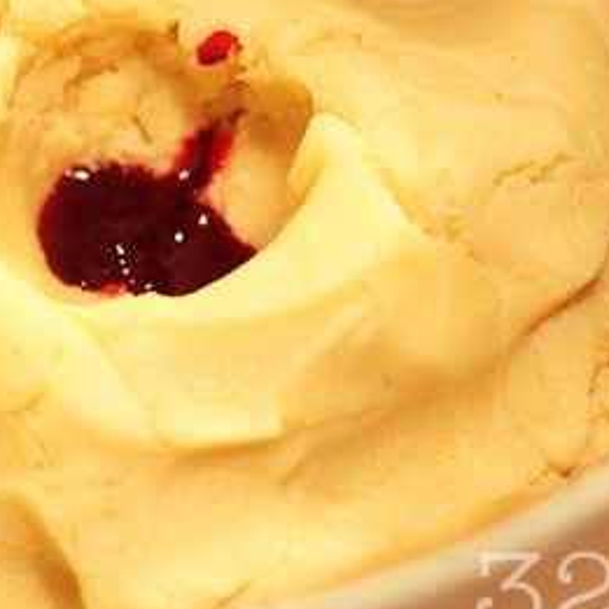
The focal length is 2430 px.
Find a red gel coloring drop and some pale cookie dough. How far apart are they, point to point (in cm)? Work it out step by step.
Red gel coloring drop: pixel (141, 225), depth ≈ 37.4 cm
Pale cookie dough: pixel (145, 400), depth ≈ 32.0 cm
Difference in the image plane ≈ 2.1 cm
Depth difference = 37.4 - 32.0 = 5.4 cm
Total distance = √(difference in the image plane² + depth difference²) = √(2.1² + 5.4²) = 5.8 cm
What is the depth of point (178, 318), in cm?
32.4
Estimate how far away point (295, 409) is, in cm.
32.1
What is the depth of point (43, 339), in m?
0.32
